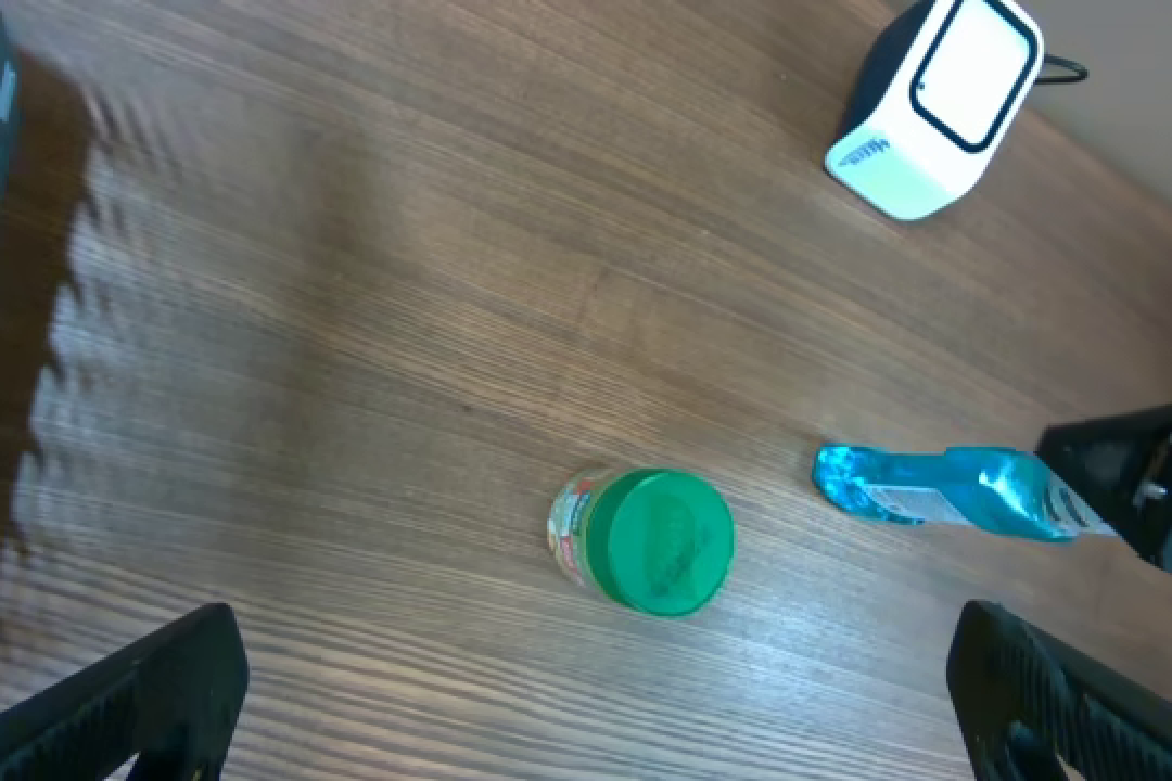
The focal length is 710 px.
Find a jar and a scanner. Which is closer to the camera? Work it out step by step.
Jar: pixel (645, 541), depth: about 31.0 cm
Scanner: pixel (932, 107), depth: about 42.8 cm
Compare the depths: 31.0 < 42.8
Closer: jar
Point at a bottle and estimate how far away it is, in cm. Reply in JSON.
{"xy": [947, 489], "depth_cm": 34.7}
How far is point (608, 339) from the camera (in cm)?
40.6
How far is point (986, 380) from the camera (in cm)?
52.2
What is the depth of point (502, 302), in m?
0.383
